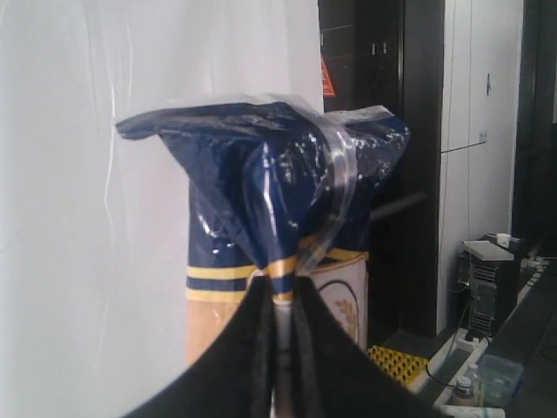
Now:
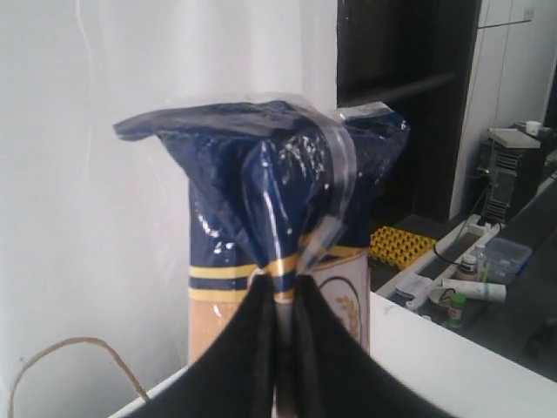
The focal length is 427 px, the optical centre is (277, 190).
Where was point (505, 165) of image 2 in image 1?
[483, 277]
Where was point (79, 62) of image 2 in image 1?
[103, 246]
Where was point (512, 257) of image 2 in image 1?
[505, 375]
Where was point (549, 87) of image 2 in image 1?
[512, 199]
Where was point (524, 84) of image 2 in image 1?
[489, 198]
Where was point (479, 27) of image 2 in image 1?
[443, 151]
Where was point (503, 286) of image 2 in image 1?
[501, 411]
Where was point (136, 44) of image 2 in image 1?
[155, 222]
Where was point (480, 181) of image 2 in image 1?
[462, 295]
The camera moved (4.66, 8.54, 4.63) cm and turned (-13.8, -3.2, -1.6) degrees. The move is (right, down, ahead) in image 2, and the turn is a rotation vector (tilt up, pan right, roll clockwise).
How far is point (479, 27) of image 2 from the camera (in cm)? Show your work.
Same point in image 1: (443, 151)
Lens distortion: small
With the camera's turn undone = (443, 151) rotated by (13.8, 3.2, 1.6) degrees = (483, 46)
Disparity in y = 46 - 27 = 19 px
Pixels from centre = 46 - 190 = -144 px
Depth = (focal length * move down - pixels from centre * move ahead) / disparity = (427 * 8.54 - (-144) * 4.63) / 19 = (3646.58 - (-666.72)) / 19 = 4313.3 / 19 = 227.0 cm
